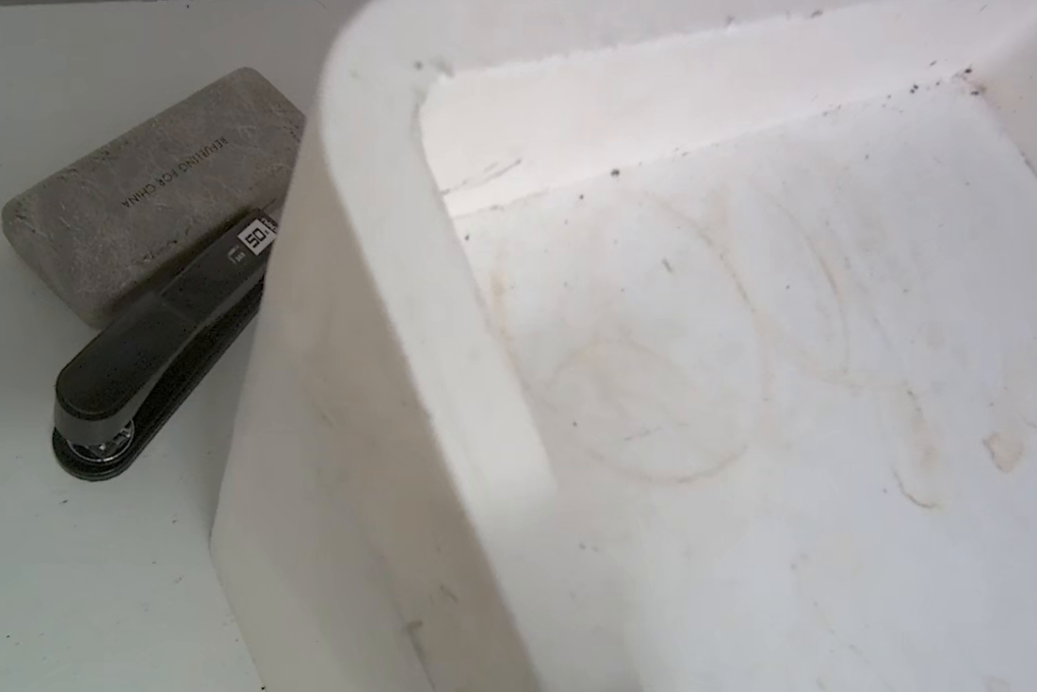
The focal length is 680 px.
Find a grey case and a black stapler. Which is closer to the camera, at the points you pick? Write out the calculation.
Grey case: at (151, 193), depth ≈ 34.2 cm
Black stapler: at (161, 346), depth ≈ 29.9 cm
Depths: 29.9 < 34.2
Closer: black stapler
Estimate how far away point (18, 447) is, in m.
0.315
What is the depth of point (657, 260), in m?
0.147
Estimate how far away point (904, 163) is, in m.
0.196
